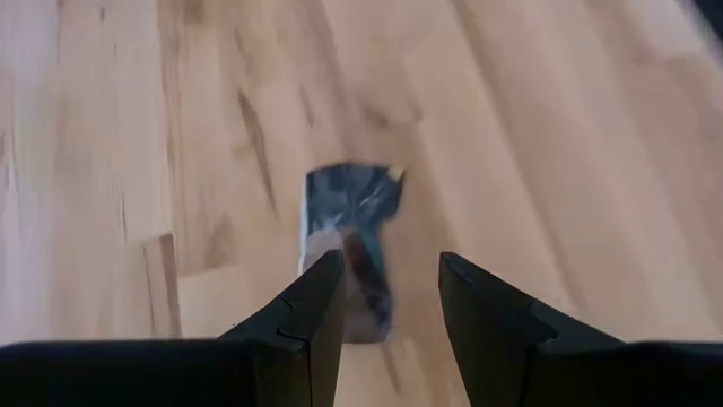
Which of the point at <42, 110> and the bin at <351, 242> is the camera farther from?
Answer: The point at <42, 110>.
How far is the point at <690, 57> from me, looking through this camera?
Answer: 0.229 meters.
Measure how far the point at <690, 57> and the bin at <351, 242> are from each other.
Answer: 0.243 meters.
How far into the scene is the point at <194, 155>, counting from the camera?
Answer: 0.253 meters.
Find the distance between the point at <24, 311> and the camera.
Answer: 0.235 meters.
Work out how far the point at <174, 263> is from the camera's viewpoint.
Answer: 0.231 meters.
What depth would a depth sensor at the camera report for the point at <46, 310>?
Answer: 0.233 meters.
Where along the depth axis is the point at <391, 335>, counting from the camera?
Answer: 0.203 meters.
